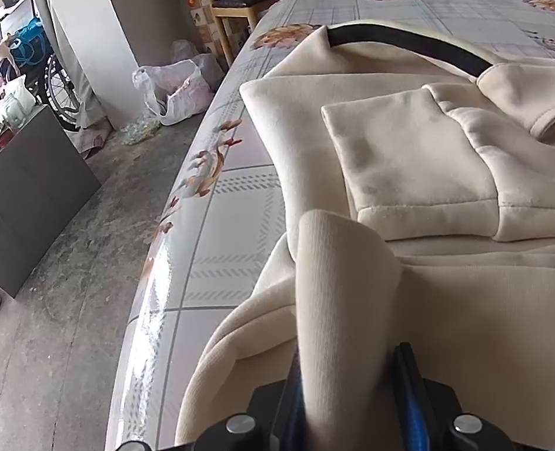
[request] Estimate the real-world distance between the spot at pixel (283, 95) and the spot at pixel (212, 61). Tell me briefly.
[reply] Between the spot at pixel (283, 95) and the spot at pixel (212, 61), the distance is 147.1cm.
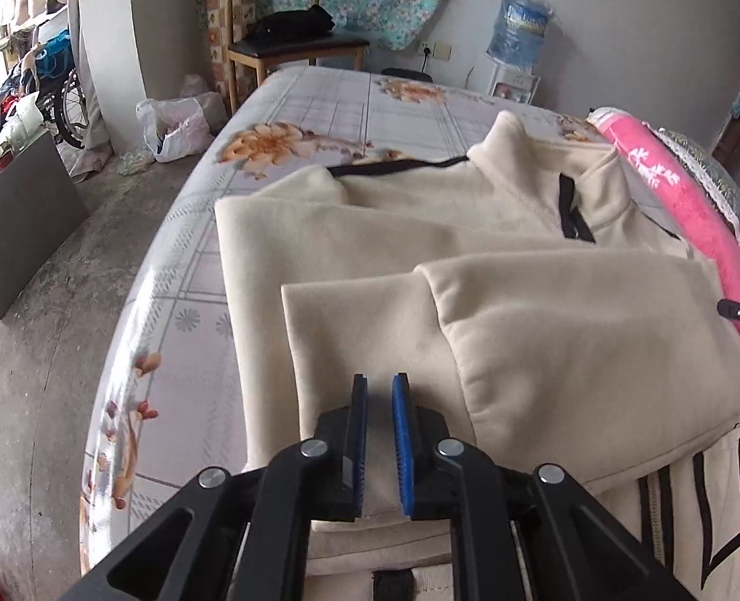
[request] Estimate the real-world distance between the spot at pixel (611, 270) and the spot at pixel (455, 180). Tell me briefly.
[reply] Between the spot at pixel (611, 270) and the spot at pixel (455, 180), the distance is 13.2cm.
